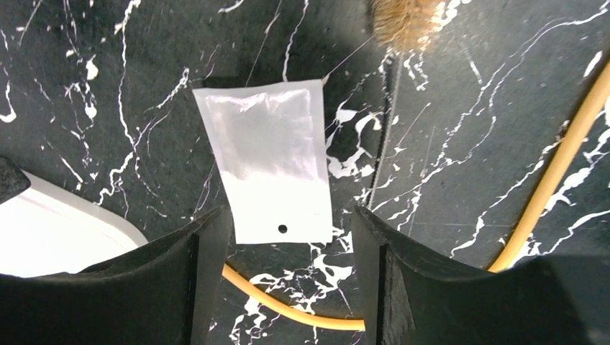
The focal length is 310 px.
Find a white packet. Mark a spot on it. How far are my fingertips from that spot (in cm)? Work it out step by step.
Where the fingertips would meet: pixel (289, 212), depth: about 14.9 cm
White packet: pixel (263, 120), depth: about 15.4 cm
Forward = object depth - fingertip depth = 15.4 - 14.9 = 0.5 cm
Right of the fingertips: about -1.3 cm
Down from the fingertips: about -4.5 cm
Total distance = sqrt(forward^2 + right^2 + down^2) = sqrt(0.5^2 + (-1.3)^2 + (-4.5)^2) = 4.7 cm
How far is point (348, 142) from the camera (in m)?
0.161
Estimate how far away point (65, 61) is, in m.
0.148
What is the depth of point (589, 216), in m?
0.175
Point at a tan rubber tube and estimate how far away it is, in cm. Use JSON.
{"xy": [534, 210], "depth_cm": 16.9}
